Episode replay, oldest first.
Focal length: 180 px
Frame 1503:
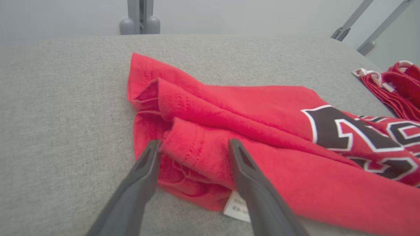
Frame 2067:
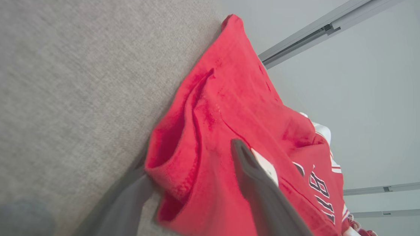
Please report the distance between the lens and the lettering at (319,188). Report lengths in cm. It's roughly 25.1 centimetres from the lens.
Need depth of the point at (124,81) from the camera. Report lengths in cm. Depth: 9.1 centimetres.
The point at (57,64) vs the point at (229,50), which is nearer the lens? the point at (57,64)
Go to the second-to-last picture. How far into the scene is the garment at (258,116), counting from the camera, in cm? Maybe 14.1 centimetres.
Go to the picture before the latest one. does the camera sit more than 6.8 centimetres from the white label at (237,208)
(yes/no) yes
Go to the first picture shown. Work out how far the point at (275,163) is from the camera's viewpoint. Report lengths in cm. Maybe 11.4 centimetres.
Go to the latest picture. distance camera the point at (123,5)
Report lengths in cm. The camera is 10.6 centimetres from the point at (123,5).
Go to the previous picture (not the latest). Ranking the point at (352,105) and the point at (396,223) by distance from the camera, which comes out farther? Probably the point at (352,105).
